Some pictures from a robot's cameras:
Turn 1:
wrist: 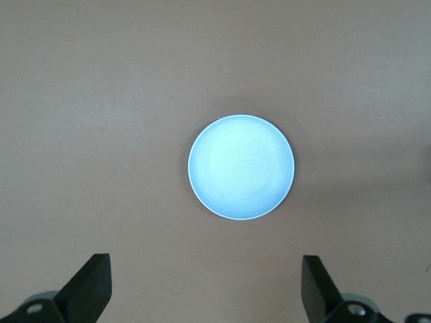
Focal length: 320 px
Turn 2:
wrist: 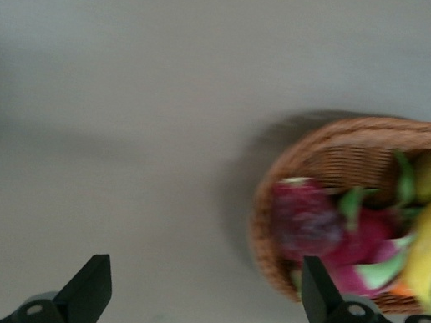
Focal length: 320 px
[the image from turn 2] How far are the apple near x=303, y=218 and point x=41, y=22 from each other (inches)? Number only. 13.5
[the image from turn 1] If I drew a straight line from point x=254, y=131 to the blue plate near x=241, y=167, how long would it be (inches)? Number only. 2.9
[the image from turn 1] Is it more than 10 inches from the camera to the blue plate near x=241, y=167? yes
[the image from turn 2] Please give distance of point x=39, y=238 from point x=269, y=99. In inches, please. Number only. 13.1
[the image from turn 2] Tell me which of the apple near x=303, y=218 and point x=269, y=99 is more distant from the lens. point x=269, y=99
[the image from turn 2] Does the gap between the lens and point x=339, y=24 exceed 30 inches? no
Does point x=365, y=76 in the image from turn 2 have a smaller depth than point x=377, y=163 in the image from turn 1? yes
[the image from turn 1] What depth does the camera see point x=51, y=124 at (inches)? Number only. 25.3
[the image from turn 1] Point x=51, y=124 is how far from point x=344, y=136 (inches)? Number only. 22.6
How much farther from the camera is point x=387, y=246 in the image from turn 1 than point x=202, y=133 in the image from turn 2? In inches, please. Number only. 9.8
